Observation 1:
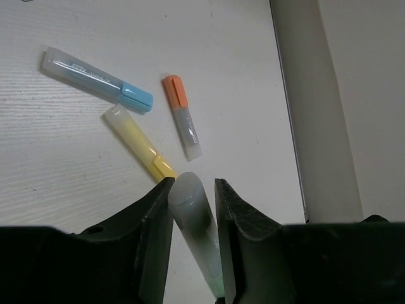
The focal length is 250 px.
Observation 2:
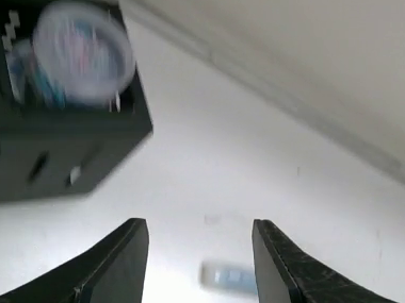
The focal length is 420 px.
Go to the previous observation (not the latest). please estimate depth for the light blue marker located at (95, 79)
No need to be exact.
25 cm, roughly.
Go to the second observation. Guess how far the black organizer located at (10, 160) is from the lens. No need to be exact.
The depth is 25 cm.
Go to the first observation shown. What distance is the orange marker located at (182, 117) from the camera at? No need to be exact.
Approximately 33 cm.
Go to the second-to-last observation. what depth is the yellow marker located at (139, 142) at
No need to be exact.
It's roughly 28 cm from the lens.
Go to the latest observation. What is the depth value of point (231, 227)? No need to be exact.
44 cm or so.
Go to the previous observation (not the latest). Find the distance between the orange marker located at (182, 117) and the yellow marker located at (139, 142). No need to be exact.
Around 8 cm, point to point.
